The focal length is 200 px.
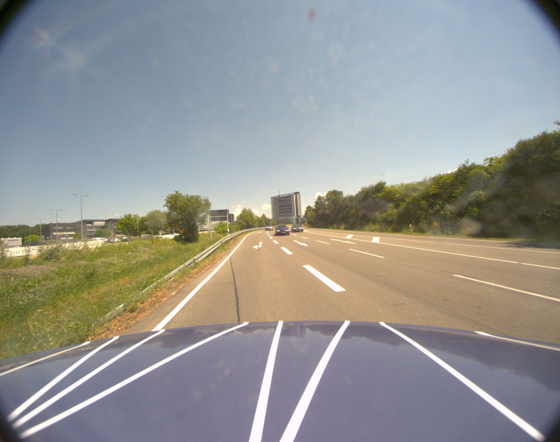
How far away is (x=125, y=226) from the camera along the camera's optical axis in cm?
6279

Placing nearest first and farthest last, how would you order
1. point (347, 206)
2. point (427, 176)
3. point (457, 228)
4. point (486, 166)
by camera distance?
point (457, 228) < point (486, 166) < point (427, 176) < point (347, 206)

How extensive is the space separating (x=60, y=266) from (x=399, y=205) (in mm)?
34303

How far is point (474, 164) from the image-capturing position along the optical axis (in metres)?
20.2

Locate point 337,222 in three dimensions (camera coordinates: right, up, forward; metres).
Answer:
(13.76, 0.13, 48.11)

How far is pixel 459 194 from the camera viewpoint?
63.6 feet

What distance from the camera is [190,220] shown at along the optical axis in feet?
92.0

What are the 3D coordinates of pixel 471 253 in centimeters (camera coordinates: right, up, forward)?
(891, -144, 922)

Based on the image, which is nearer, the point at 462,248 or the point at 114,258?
the point at 462,248

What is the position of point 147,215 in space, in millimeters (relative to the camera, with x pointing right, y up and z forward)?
(-38169, 2323, 56025)

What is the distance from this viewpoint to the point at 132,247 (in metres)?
19.3

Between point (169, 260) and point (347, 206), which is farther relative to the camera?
point (347, 206)

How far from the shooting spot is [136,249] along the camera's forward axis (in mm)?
19052

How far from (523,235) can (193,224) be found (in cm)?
3577

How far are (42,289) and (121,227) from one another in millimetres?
74014

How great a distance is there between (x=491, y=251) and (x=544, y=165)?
10.1m

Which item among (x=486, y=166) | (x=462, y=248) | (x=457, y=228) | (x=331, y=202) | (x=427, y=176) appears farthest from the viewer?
(x=331, y=202)

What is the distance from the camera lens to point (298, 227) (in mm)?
36831

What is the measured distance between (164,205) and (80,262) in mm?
17475

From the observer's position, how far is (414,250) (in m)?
10.8

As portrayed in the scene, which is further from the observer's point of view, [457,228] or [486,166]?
[486,166]

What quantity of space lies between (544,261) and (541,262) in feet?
0.83

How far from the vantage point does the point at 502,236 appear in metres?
14.6
